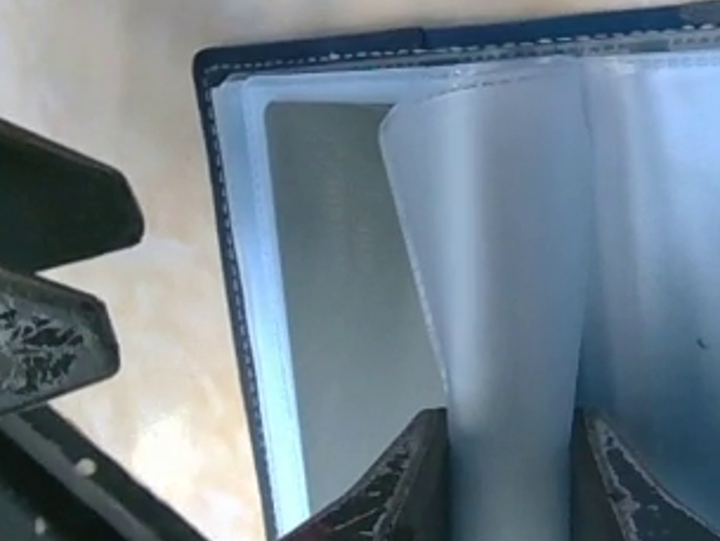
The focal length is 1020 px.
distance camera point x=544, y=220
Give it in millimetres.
129 mm.
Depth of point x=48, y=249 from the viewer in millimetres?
184 mm.
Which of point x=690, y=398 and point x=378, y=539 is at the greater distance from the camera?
Point x=690, y=398.
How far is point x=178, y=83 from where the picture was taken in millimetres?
208 mm.
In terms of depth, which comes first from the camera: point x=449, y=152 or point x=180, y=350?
Point x=449, y=152.
